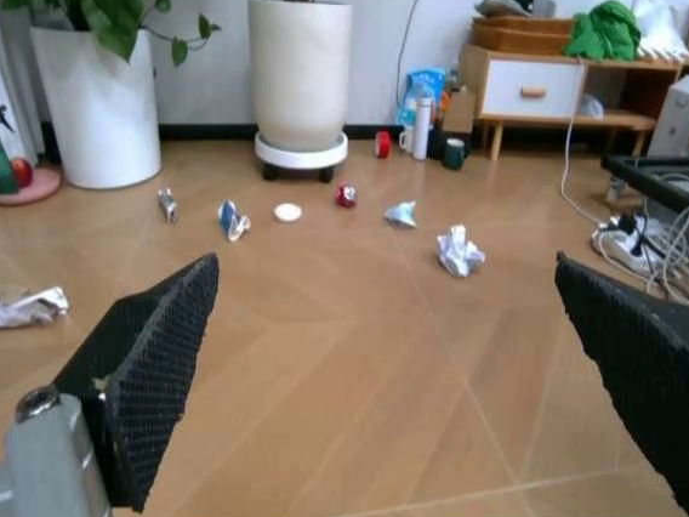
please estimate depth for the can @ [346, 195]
1.38 meters
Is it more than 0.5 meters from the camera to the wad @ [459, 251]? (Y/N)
Y
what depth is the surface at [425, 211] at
1.41 meters
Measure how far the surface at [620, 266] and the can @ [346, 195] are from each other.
0.88 meters
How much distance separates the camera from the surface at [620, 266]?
1.18 meters
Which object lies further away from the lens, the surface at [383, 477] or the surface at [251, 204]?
the surface at [251, 204]
